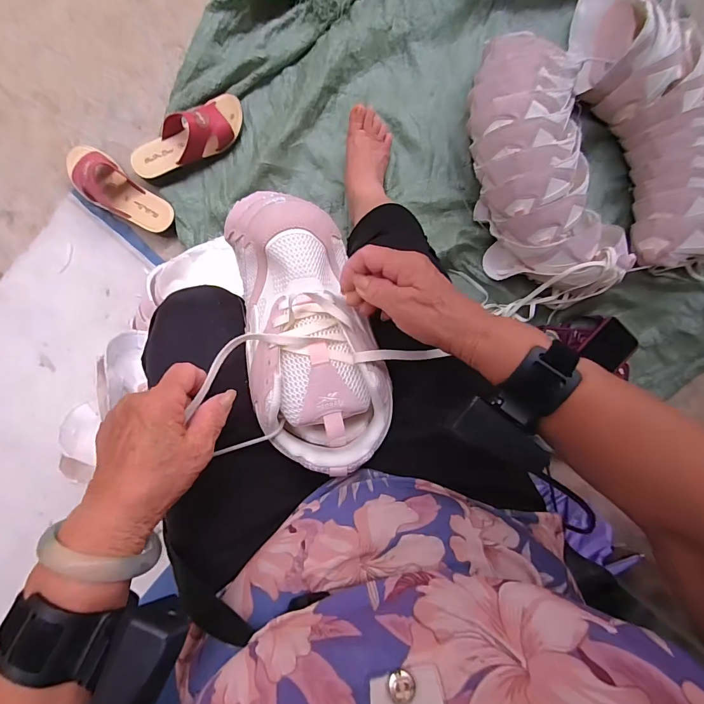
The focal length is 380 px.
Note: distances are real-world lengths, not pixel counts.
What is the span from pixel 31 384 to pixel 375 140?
0.79m

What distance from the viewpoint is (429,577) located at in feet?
0.79

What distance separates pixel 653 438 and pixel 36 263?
3.042 feet

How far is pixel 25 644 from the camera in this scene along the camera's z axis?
0.20 meters

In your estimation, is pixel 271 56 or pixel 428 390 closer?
pixel 428 390

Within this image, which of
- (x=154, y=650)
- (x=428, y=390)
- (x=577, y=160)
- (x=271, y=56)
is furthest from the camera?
(x=271, y=56)

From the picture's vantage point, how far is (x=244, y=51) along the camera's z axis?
707 mm

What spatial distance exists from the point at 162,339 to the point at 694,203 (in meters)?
0.84

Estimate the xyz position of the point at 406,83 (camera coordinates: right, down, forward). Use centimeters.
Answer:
(10.7, -52.4, 74.2)

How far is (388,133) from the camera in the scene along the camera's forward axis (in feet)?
2.29

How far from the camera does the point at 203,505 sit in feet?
1.08

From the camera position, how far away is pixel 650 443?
0.776ft

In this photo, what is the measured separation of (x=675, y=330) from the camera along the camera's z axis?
0.76m

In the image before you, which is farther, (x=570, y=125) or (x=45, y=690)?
(x=570, y=125)

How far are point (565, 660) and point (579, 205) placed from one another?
26.09 inches

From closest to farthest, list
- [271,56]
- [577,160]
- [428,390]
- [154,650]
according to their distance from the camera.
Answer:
1. [154,650]
2. [428,390]
3. [577,160]
4. [271,56]

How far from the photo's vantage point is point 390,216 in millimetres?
525

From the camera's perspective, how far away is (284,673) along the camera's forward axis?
188mm

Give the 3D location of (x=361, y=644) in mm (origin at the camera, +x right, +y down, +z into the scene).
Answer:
(5, 150, 194)

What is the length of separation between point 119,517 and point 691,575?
0.33m

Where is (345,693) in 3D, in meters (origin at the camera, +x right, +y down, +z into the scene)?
(-0.003, 0.158, 0.176)

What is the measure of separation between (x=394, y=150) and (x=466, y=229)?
20.7 centimetres
